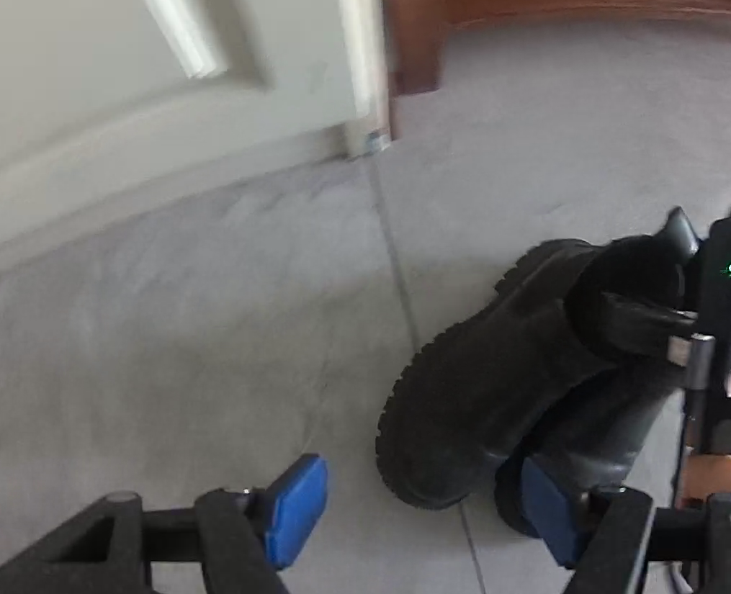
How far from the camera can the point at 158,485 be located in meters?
0.408

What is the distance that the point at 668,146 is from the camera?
45.8 cm

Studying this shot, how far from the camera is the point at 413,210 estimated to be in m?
0.455

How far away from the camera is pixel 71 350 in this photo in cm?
44.7

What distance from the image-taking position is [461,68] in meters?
0.494

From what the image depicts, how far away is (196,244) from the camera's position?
46.2cm

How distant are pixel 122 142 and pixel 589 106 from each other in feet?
1.362

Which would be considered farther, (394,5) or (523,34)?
(523,34)

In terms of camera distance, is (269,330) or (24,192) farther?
(269,330)

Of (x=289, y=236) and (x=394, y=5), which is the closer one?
(x=394, y=5)

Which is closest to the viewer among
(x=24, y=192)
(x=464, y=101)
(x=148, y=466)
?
(x=24, y=192)

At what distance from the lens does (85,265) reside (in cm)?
46.8

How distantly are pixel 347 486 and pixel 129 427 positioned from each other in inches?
7.68

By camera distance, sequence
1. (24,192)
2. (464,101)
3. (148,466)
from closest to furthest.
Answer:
(24,192) → (148,466) → (464,101)

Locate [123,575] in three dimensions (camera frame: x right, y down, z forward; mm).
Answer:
(-37, 39, 66)

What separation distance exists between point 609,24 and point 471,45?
0.556ft

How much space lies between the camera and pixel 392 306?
0.433 m

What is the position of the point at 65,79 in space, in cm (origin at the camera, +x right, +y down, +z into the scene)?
(-18.2, -13.2, 26.9)

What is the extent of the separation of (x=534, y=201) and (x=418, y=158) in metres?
0.108

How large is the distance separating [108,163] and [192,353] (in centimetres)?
17.0

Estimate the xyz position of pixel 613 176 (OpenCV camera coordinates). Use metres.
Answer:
(0.224, -0.116, 0.452)

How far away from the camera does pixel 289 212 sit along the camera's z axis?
0.463 m

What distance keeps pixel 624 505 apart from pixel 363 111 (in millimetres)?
358
